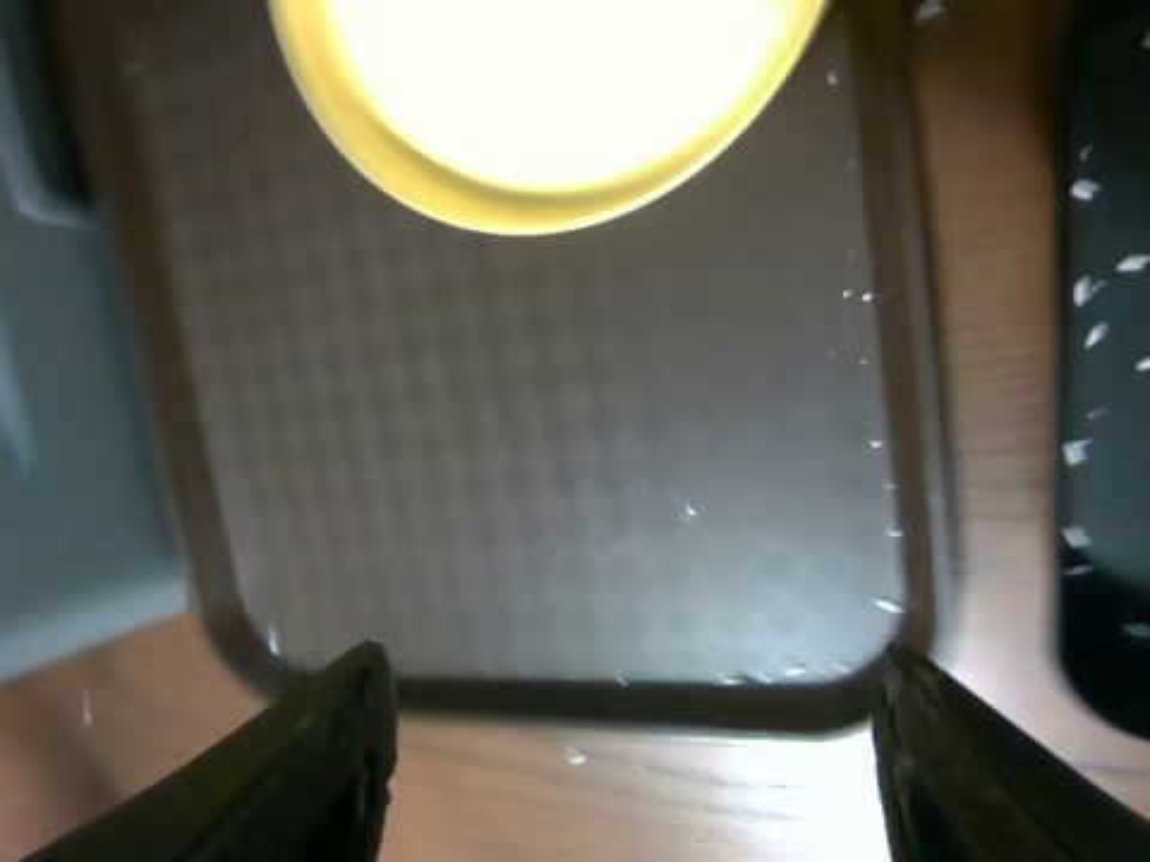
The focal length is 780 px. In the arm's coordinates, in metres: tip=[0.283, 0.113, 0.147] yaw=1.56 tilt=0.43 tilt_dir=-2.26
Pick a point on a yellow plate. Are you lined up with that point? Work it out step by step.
Yellow plate: pixel (528, 111)
Spot straight below the gripper: (798, 461)
Offset right in the image ≈ -0.089 m
Offset up in the image ≈ 0.108 m
Image right, in the arm's axes = (cos(yaw), sin(yaw)) = (cos(1.56), sin(1.56)) = (0.011, 1.000)
Image up, in the arm's axes = (-sin(yaw), cos(yaw)) = (-1.000, 0.011)
Move = offset right × image right + offset up × image up = -0.089 × (0.011, 1.000) + 0.108 × (-1.000, 0.011) = (-0.109, -0.088) m
New position = tip + move = (0.283, 0.113) + (-0.109, -0.088) = (0.174, 0.025) m
Distance to move = √((-0.109)² + (-0.088)²) = 0.140 m
Lined up (within 0.02 m)? 0.140 ≥ 0.02, so no
